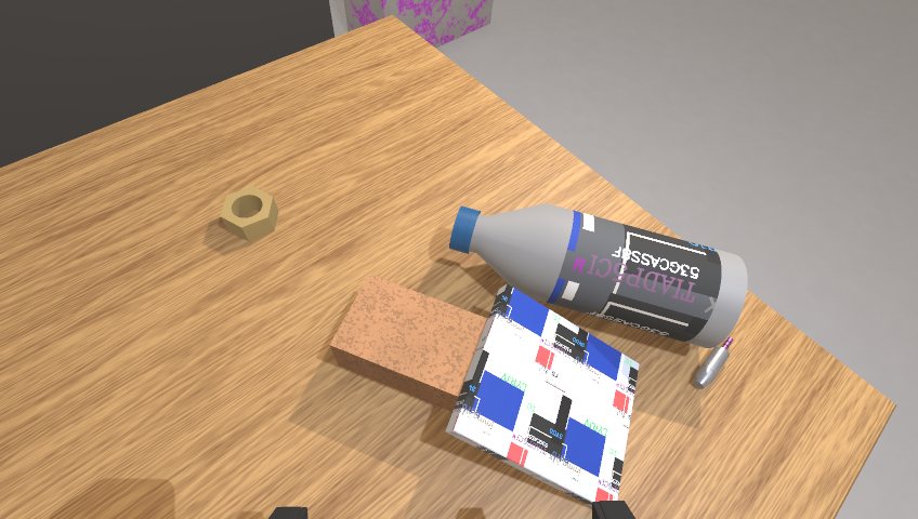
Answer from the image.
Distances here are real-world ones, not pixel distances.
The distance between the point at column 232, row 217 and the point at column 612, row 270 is 25.2cm.
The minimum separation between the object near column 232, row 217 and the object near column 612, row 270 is 12.8cm.
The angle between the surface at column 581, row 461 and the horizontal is 21°.
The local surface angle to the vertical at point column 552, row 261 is 47°.
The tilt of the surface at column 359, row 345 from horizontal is 0°.
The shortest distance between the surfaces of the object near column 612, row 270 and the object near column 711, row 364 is 1.0cm.
